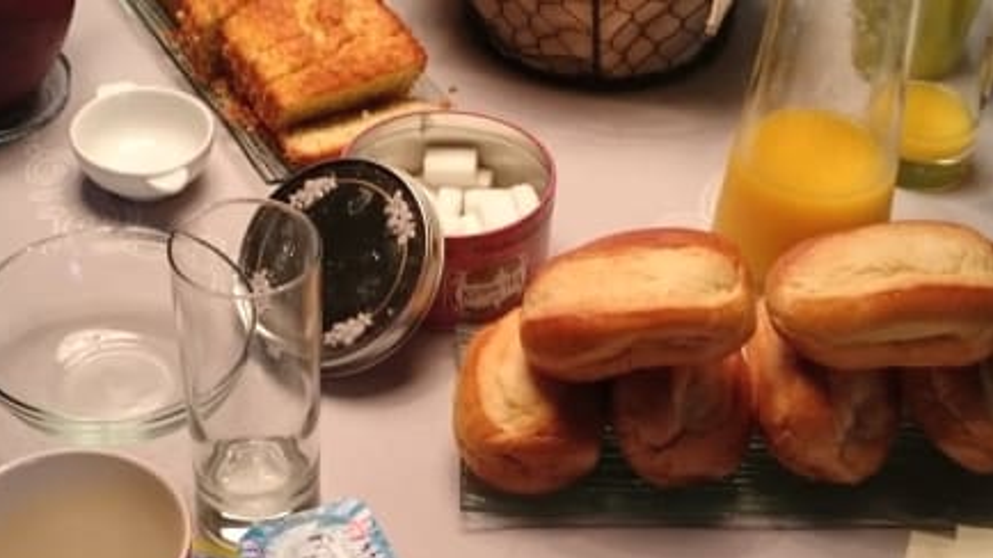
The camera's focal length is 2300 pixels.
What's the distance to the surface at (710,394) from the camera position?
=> 0.929 m
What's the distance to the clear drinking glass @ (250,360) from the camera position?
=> 0.970 m
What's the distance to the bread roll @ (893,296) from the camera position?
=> 0.897 m
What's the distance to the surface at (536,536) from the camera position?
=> 0.947 m
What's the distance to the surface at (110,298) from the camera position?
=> 1.059 m
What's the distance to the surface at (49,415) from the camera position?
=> 0.972 m
